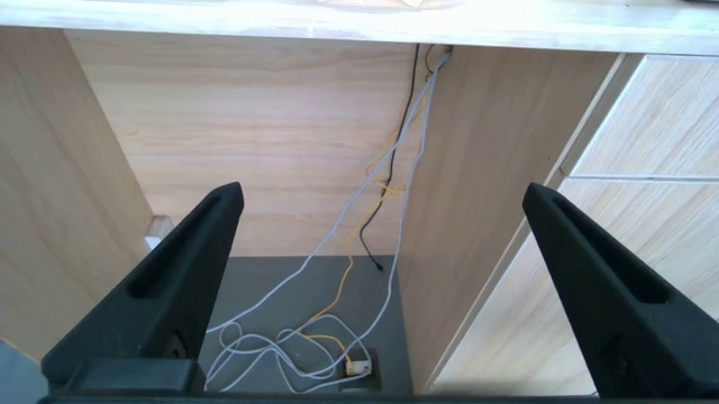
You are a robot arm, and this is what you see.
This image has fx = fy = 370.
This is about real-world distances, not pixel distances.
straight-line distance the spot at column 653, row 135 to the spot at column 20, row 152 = 89.2 cm
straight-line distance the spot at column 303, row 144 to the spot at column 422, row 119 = 30.1 cm
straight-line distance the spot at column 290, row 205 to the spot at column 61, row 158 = 53.9 cm
